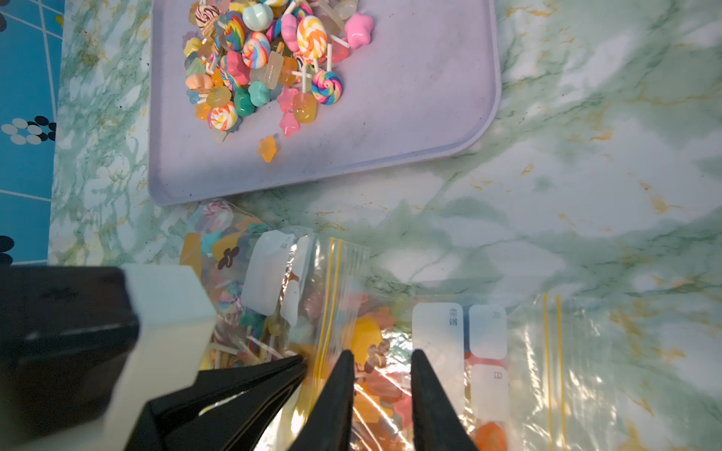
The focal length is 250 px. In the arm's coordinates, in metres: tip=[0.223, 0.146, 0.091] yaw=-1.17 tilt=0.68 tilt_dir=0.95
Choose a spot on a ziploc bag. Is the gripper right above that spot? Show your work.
Ziploc bag: at (515, 378)
Spot straight below the gripper: (415, 322)
Offset right in the image ≈ 0.052 m
Offset up in the image ≈ -0.024 m
Image right, in the arm's axes = (cos(yaw), sin(yaw)) = (cos(-1.17), sin(-1.17)) = (0.390, -0.921)
Image up, in the arm's axes = (-sin(yaw), cos(yaw)) = (0.921, 0.390)
Move = offset right · image right + offset up · image up = 0.052 · (0.390, -0.921) + (-0.024) · (0.921, 0.390) = (-0.002, -0.057) m
Target = tip + move = (0.223, 0.146) + (-0.002, -0.057) = (0.221, 0.089) m
Distance to move = √((-0.002)² + (-0.057)²) = 0.057 m
Lined up (within 0.02 m)? 0.057 ≥ 0.02, so no
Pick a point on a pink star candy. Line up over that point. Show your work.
Pink star candy: at (359, 25)
Spot straight below the gripper: (415, 322)
Offset right in the image ≈ -0.043 m
Offset up in the image ≈ 0.198 m
Image right, in the arm's axes = (cos(yaw), sin(yaw)) = (cos(-1.17), sin(-1.17)) = (0.390, -0.921)
Image up, in the arm's axes = (-sin(yaw), cos(yaw)) = (0.921, 0.390)
Move = offset right · image right + offset up · image up = -0.043 · (0.390, -0.921) + 0.198 · (0.921, 0.390) = (0.166, 0.117) m
Target = tip + move = (0.223, 0.146) + (0.166, 0.117) = (0.389, 0.263) m
Distance to move = √(0.166² + 0.117²) = 0.203 m
Lined up to begin with (within 0.02 m)? 0.203 ≥ 0.02, so no
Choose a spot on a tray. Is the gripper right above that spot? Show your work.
Tray: at (414, 110)
Spot straight below the gripper: (415, 322)
Offset right in the image ≈ -0.003 m
Offset up in the image ≈ 0.133 m
Image right, in the arm's axes = (cos(yaw), sin(yaw)) = (cos(-1.17), sin(-1.17)) = (0.390, -0.921)
Image up, in the arm's axes = (-sin(yaw), cos(yaw)) = (0.921, 0.390)
Move = offset right · image right + offset up · image up = -0.003 · (0.390, -0.921) + 0.133 · (0.921, 0.390) = (0.121, 0.055) m
Target = tip + move = (0.223, 0.146) + (0.121, 0.055) = (0.344, 0.201) m
Distance to move = √(0.121² + 0.055²) = 0.133 m
Lined up (within 0.02 m)? 0.133 ≥ 0.02, so no
